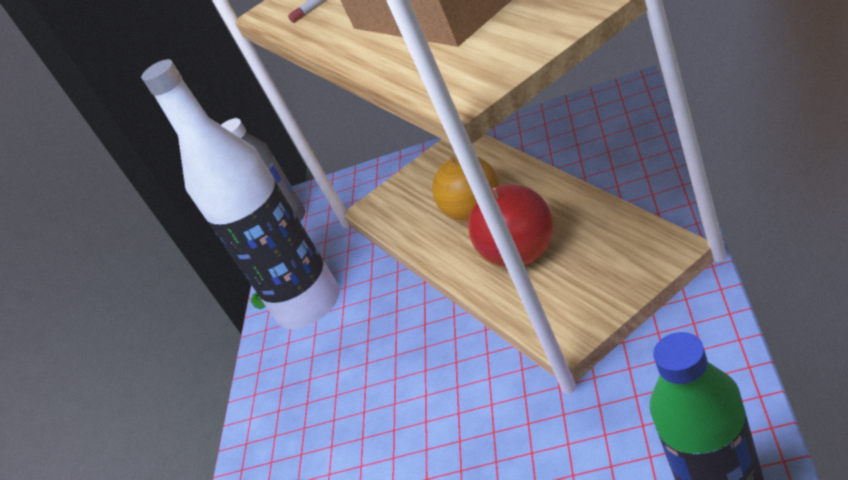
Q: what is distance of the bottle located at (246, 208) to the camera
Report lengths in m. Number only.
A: 0.90
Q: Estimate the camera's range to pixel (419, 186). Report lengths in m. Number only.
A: 1.07
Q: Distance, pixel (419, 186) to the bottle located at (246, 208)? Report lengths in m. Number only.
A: 0.24
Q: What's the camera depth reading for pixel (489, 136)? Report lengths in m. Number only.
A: 1.09
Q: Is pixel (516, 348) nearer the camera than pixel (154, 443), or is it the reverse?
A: pixel (516, 348)
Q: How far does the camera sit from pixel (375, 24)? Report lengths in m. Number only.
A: 0.79
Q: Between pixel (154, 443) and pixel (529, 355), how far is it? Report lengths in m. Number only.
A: 1.55
